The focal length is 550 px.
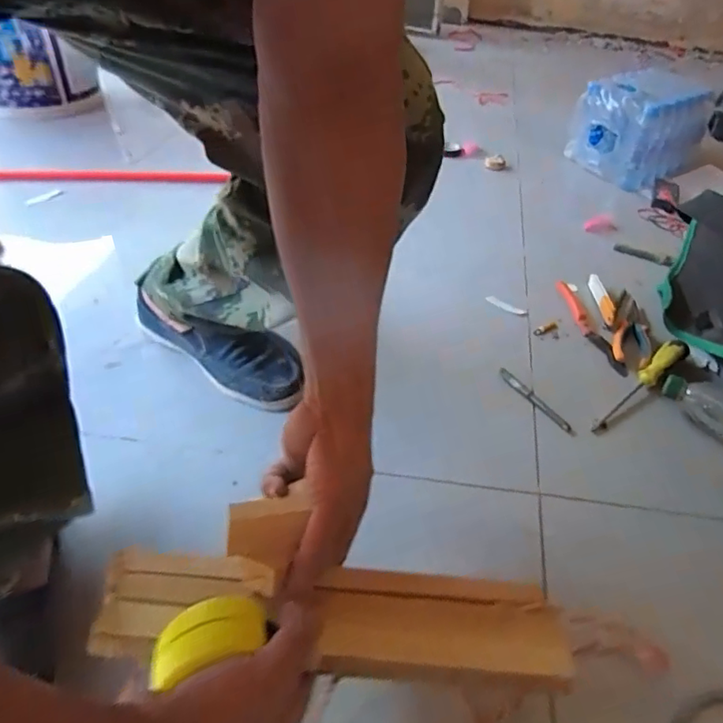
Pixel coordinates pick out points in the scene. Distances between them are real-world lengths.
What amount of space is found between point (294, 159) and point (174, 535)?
1.578 ft

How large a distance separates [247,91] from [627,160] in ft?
3.368

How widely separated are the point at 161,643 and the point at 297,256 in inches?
9.70

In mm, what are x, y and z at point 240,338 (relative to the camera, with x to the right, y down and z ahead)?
(-148, -40, 743)

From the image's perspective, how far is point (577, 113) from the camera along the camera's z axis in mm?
1188

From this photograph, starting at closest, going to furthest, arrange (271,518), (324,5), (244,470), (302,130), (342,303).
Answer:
(324,5)
(302,130)
(342,303)
(271,518)
(244,470)

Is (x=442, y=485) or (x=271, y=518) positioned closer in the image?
(x=271, y=518)

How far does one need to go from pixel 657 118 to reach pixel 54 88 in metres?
1.367

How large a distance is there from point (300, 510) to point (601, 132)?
1.141 m

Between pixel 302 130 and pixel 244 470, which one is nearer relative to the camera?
pixel 302 130

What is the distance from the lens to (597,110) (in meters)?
1.135

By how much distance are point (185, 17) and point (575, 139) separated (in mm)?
1081

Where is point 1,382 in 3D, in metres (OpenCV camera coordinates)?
(-0.194, 0.005, 0.348)

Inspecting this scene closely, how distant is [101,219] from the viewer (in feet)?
3.670

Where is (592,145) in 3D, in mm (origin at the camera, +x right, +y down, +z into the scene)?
(554, -521, 1182)

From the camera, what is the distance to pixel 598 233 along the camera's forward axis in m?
1.016

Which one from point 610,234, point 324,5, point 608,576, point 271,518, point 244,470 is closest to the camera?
point 324,5

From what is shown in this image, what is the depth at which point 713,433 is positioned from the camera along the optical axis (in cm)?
66.7

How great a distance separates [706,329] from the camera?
2.011 feet

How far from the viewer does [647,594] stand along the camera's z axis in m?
0.583

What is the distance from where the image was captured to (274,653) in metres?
0.377

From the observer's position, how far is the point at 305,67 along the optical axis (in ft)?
0.938
